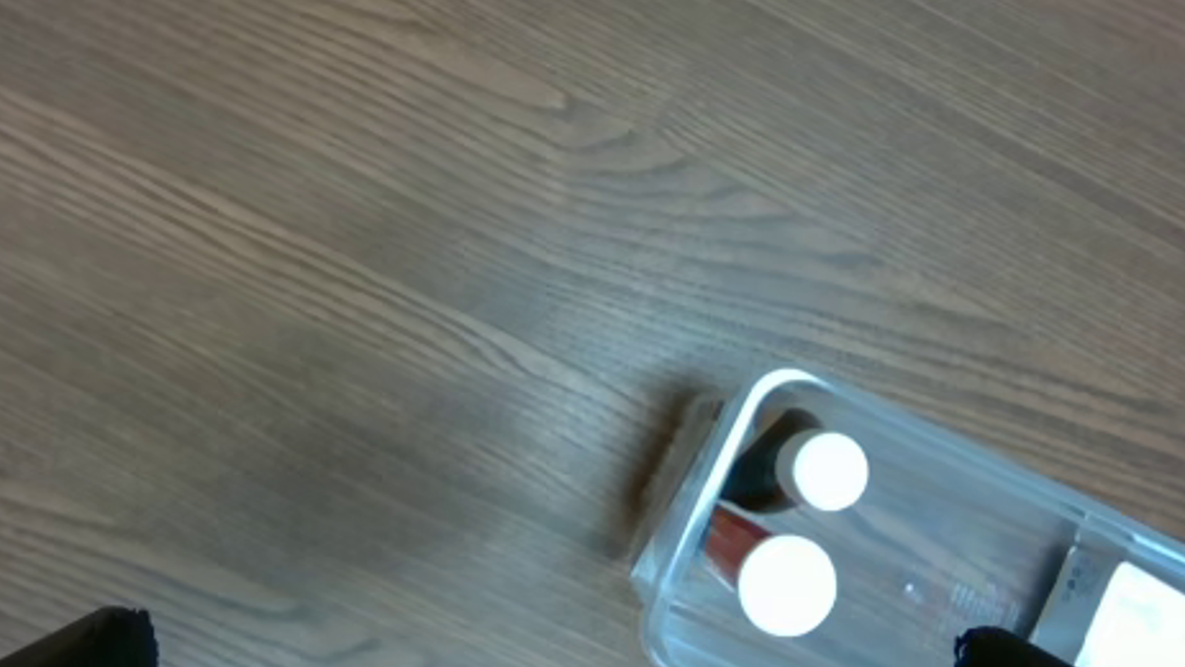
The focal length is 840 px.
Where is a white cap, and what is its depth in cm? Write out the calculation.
Location: (788, 575)
Edges: (786, 534), (786, 634)
Size in the image = 634 - 534 = 100 px
True size ~ 3.4 cm
Distance from the camera = focal length * true size / size in the image = 840 * 3.4 / 100 = 28.6 cm
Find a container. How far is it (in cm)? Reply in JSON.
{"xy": [970, 545], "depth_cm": 44.0}
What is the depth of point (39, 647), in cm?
8.0
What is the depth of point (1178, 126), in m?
0.459
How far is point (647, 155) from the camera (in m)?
0.424
